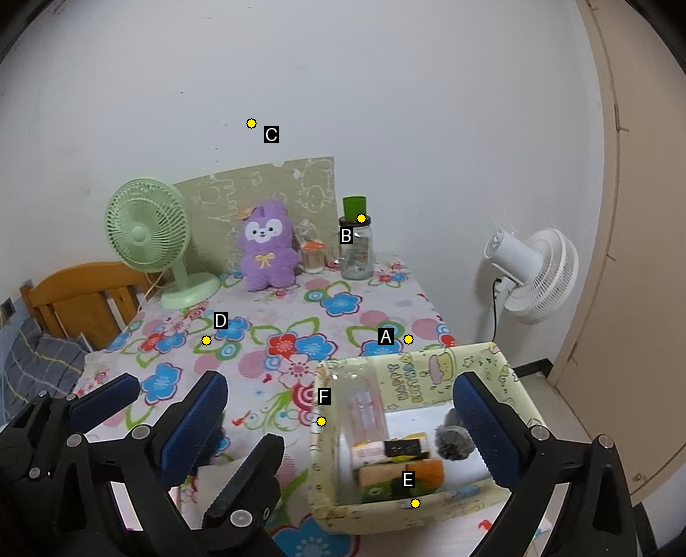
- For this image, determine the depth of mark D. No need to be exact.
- The depth is 18 in.
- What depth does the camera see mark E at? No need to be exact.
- That's 5 in.
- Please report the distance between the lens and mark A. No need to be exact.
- The camera is 17 in from mark A.
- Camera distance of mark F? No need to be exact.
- The camera is 8 in from mark F.
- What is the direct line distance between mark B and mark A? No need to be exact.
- That's roughly 11 in.
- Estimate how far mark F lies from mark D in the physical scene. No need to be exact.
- My estimate is 14 in.
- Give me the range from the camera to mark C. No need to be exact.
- Around 23 in.
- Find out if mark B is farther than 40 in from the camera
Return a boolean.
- false
